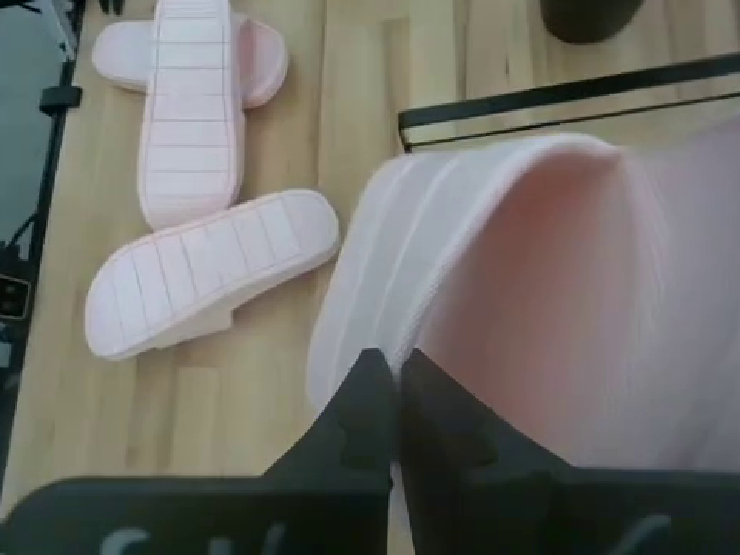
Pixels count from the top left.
depth reading for point x=153, y=440:
475 mm
Euclidean distance point x=153, y=440 to point x=700, y=79:
588 mm
point x=603, y=70 camera depth:
461 mm
spatial distance point x=255, y=179 to point x=108, y=412:
278 mm
estimated depth of point x=700, y=79:
436 mm
point x=147, y=207 observed depth:
486 mm
d(point x=603, y=70, point x=147, y=207):
446 mm
camera-to-point x=255, y=179 distance:
518 mm
